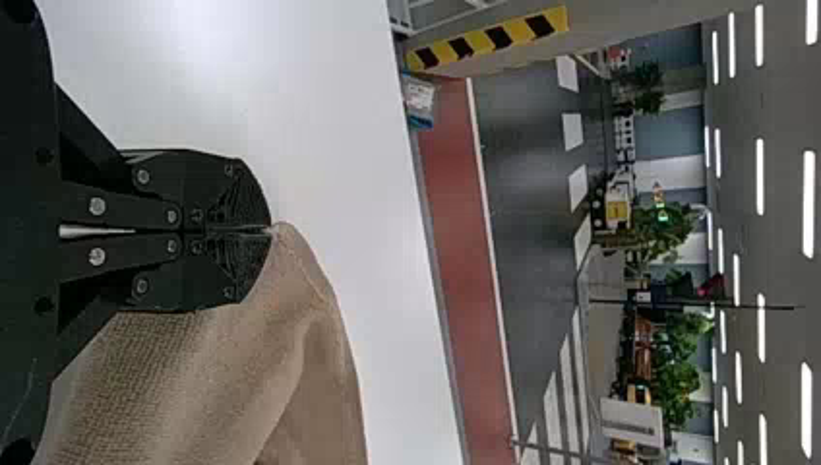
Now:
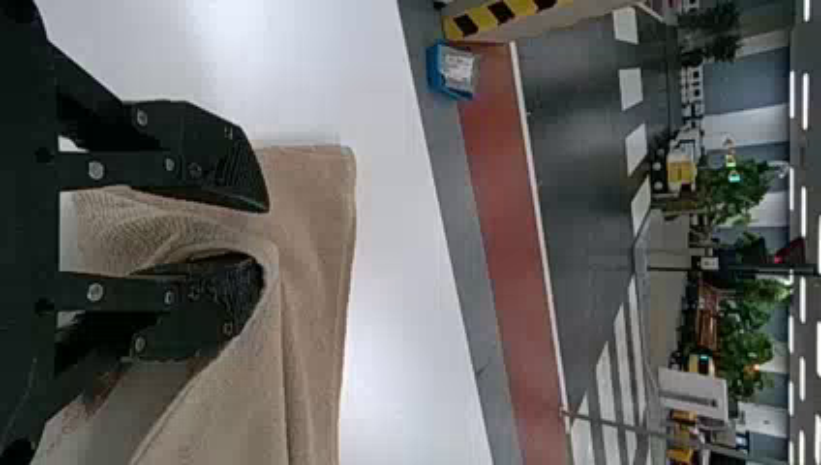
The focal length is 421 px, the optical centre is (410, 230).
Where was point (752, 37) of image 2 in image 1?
[673, 95]
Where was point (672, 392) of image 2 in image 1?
[613, 421]
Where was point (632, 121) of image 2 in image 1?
[574, 161]
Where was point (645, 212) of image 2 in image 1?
[587, 247]
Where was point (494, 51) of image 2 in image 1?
[453, 85]
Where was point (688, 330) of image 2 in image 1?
[626, 361]
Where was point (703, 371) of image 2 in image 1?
[640, 400]
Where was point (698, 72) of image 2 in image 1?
[629, 122]
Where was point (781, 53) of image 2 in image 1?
[697, 110]
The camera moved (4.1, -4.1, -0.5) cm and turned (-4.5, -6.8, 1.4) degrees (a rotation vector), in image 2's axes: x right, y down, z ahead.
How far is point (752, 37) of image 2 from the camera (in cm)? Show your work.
In image 1: (673, 95)
Lens distortion: small
With the camera's turn undone = (673, 95) rotated by (4.5, 6.8, -1.4) degrees = (754, 35)
Shift in x = 754 - 752 = 2 px, too small to triangulate
Estimated depth ~ 1125.8 cm
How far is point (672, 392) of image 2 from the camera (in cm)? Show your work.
In image 1: (613, 421)
Lens distortion: small
With the camera's turn undone = (613, 421) rotated by (4.5, 6.8, -1.4) degrees = (675, 388)
Shift in y = 388 - 392 = -4 px, too small to triangulate
Estimated depth ~ 640.9 cm
